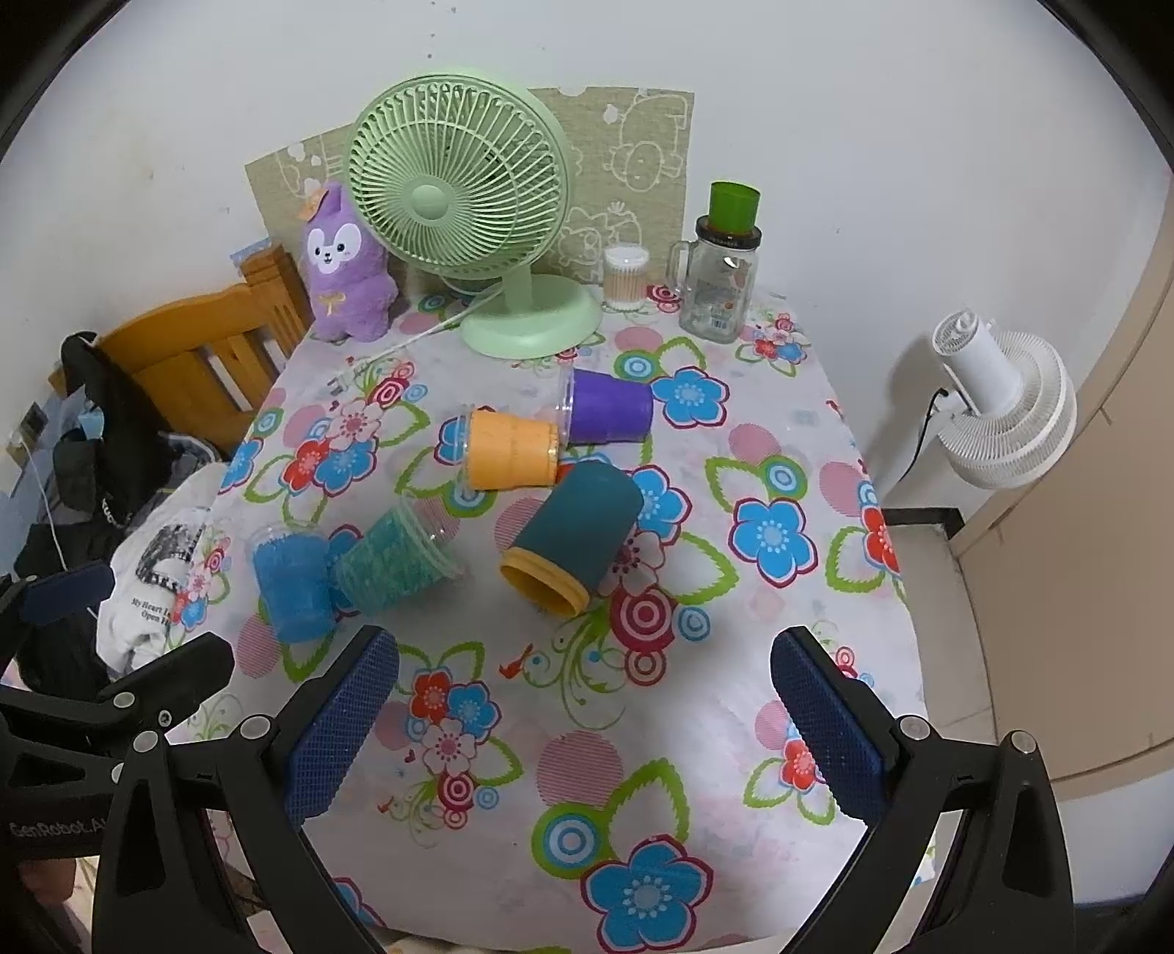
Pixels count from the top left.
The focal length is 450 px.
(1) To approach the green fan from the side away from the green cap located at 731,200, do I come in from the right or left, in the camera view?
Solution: Left
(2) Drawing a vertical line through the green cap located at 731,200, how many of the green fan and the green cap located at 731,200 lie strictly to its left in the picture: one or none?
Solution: One
